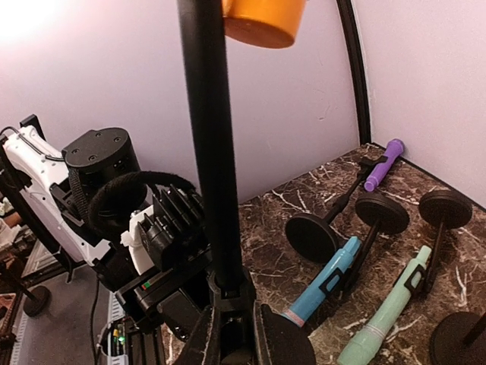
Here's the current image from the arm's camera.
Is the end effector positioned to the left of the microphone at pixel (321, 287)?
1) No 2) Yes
2

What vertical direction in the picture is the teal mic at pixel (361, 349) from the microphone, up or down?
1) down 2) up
1

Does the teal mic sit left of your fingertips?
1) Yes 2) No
2

